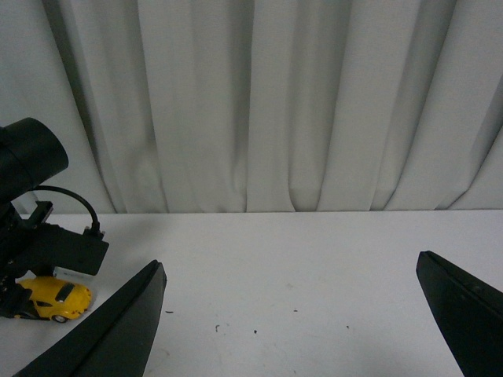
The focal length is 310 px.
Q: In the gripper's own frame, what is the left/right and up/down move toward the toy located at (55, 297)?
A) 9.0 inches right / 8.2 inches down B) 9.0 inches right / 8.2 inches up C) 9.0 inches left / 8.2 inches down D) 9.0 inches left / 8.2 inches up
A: C
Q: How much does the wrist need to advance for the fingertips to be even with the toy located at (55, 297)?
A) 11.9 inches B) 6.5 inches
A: B
